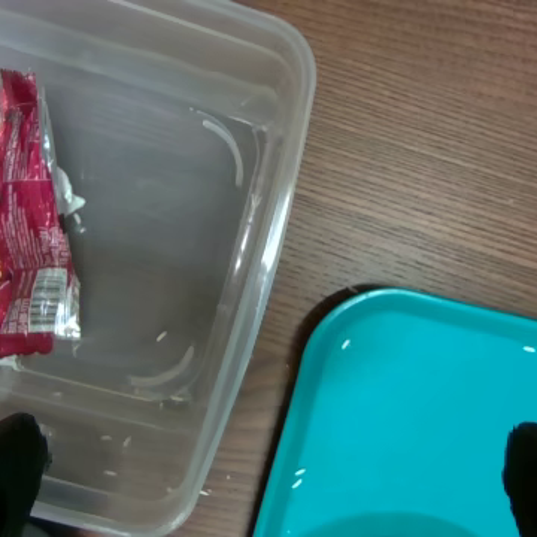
Query: How far in front of the end effector tip, along its axis, is the red wrapper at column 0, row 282?
(a) 7.5 cm
(b) 12.6 cm
(c) 4.5 cm
Result: (b)
Query: The gripper must shift which way to line up with the red wrapper, left or right?
(a) right
(b) left
Result: (b)
